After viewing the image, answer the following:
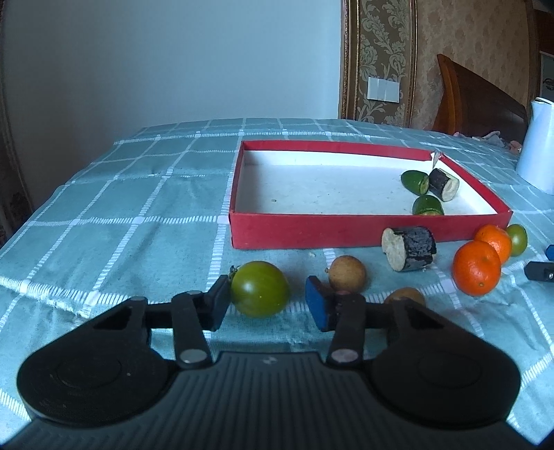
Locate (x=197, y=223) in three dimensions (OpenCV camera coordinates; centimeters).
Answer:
(-6.7, 0.4, 23.6)

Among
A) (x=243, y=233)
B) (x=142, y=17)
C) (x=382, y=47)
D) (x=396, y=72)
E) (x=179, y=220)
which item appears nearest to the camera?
(x=243, y=233)

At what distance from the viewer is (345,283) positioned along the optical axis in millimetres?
157

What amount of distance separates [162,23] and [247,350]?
89.0 centimetres

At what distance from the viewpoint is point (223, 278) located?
0.14 meters

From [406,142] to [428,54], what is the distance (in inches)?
33.38

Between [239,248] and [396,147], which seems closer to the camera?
[239,248]

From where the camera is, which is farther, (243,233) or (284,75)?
(284,75)

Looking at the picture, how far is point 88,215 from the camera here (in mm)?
246

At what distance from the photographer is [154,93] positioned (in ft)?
2.32

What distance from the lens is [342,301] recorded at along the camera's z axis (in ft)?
0.31

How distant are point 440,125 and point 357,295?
1.33 meters

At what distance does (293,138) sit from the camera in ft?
1.58

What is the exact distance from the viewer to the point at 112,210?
0.26 metres

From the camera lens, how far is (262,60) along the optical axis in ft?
2.48

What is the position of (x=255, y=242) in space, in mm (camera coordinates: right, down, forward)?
(-11, 18, 196)

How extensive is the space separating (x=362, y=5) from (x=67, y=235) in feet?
3.46

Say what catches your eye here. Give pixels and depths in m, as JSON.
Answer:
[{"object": "green tomato", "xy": [260, 289], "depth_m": 0.136}, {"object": "red tray", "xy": [363, 232], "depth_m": 0.191}, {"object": "counter", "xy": [104, 224], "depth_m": 0.231}]
